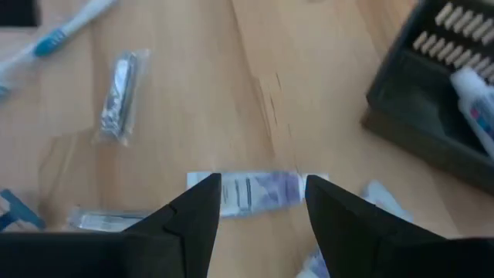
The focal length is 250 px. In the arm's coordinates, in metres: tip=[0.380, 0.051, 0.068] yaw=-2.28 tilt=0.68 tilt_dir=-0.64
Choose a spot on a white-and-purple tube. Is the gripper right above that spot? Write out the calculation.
White-and-purple tube: at (255, 191)
Going straight down, the gripper lands at: (266, 197)
Error right in the picture ≈ -0.007 m
Error up in the picture ≈ 0.003 m
Picture right, in the arm's axes = (cos(yaw), sin(yaw)) = (cos(-2.28), sin(-2.28)) = (-0.651, -0.759)
Picture up, in the arm's axes = (-sin(yaw), cos(yaw)) = (0.759, -0.651)
Move = error right · picture right + error up · picture up = -0.007 · (-0.651, -0.759) + 0.003 · (0.759, -0.651) = (0.007, 0.003) m
Target = tip + move = (0.380, 0.051) + (0.007, 0.003) = (0.387, 0.054) m
Distance to move = √(0.007² + 0.003²) = 0.008 m
Lined up (within 0.02 m)? 0.008 < 0.02, so yes
